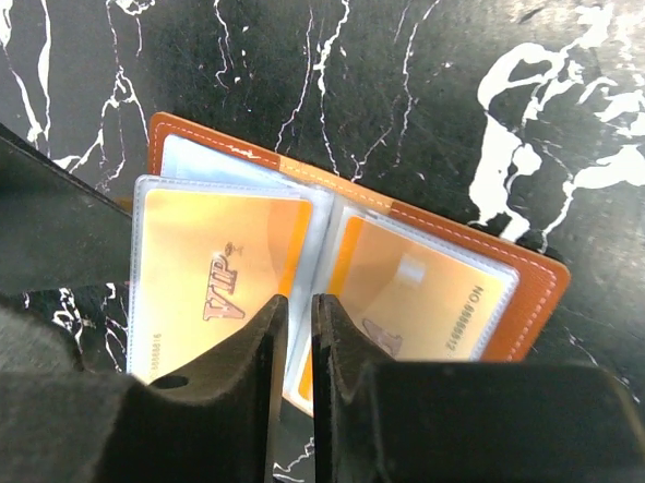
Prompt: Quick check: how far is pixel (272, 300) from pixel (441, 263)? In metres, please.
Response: 0.056 meters

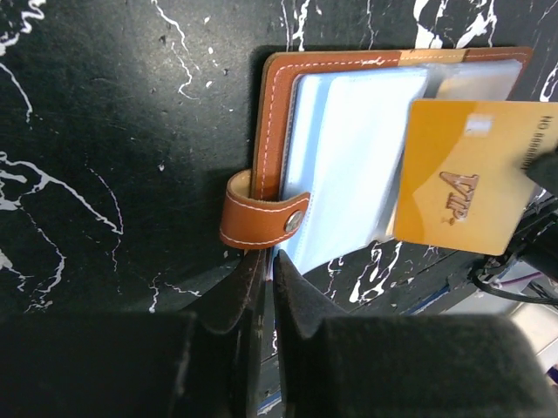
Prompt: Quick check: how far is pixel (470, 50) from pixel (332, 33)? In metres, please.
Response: 0.076 meters

